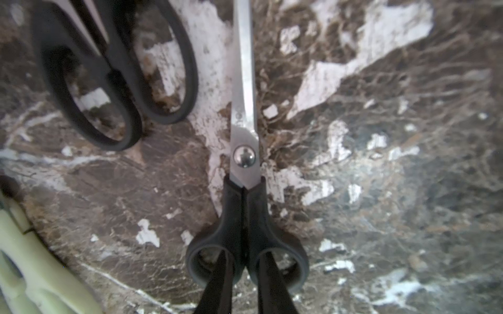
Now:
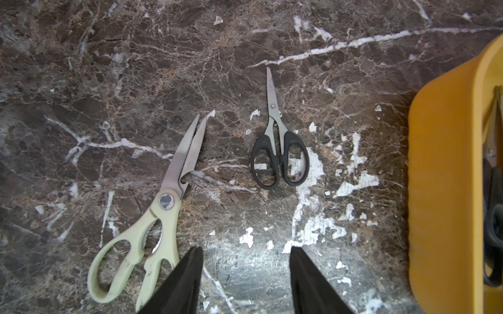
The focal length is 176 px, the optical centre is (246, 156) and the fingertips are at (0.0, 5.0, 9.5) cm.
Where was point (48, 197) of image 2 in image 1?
out of view
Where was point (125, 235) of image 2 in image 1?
out of view
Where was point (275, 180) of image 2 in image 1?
[141, 120]
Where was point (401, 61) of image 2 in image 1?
out of view
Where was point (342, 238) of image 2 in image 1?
[324, 201]
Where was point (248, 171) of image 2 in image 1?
[74, 119]
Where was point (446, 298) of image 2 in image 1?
out of view
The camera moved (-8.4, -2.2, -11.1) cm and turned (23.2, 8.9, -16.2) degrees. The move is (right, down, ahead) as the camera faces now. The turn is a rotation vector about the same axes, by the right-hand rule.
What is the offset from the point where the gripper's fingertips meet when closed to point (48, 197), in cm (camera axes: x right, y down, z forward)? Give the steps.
Same point in image 1: out of view, so can't triangulate
Depth ≈ 18.1 cm
Right of the camera ≈ -20.3 cm
Down from the camera ≈ 4.0 cm
From the fingertips = (right, down, depth) - fingertips = (-20.3, 4.0, 18.1) - (0.0, 5.0, 9.5) = (-20.3, -1.0, 8.6) cm
Between the fingers? no
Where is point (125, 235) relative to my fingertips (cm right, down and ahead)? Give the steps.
Same point in image 1: out of view, so can't triangulate
Depth ≈ 16.9 cm
Right of the camera ≈ -11.6 cm
Down from the camera ≈ 7.1 cm
From the fingertips = (right, down, depth) - fingertips = (-11.6, 7.1, 16.9) - (0.0, 5.0, 9.5) = (-11.6, 2.1, 7.4) cm
Between the fingers? no
